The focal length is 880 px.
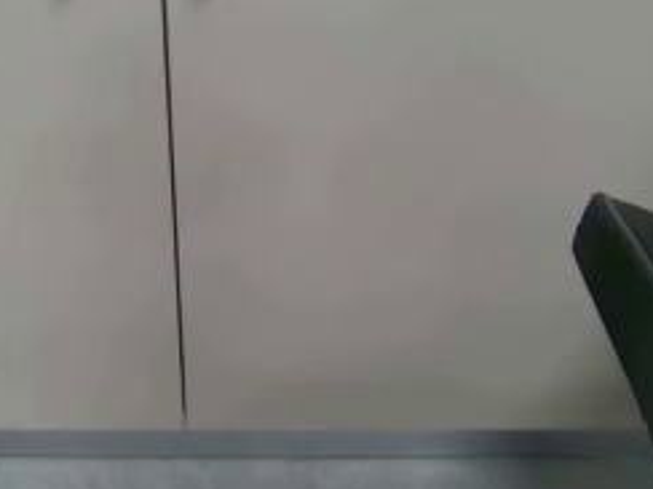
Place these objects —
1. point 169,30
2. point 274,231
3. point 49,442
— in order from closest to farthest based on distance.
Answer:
point 169,30, point 274,231, point 49,442

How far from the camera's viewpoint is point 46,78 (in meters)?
0.533

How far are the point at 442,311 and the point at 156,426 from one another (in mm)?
278

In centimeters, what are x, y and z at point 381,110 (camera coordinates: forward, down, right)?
(58.3, -8.8, 3.3)

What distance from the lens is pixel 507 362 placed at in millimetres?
771

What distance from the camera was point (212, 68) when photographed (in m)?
0.545

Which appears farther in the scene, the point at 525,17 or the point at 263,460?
the point at 263,460

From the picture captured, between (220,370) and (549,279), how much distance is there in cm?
27.6

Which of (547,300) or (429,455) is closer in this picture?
(547,300)

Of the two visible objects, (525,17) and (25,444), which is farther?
(25,444)

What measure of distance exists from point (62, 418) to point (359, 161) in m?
0.370

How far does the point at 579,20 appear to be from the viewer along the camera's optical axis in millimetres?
558

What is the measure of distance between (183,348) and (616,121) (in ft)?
1.206

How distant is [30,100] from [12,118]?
2.0cm

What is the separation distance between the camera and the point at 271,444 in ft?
2.963

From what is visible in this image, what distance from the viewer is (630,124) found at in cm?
61.5

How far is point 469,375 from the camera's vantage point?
78.0cm

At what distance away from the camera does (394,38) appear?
549 millimetres

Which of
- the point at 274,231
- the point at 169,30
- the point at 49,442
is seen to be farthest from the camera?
the point at 49,442

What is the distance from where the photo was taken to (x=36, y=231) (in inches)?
24.15

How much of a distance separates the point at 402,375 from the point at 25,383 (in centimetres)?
32.7

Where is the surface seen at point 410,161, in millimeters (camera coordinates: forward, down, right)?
(613, -57, 54)

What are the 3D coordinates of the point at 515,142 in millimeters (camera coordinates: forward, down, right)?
(614, -69, 123)
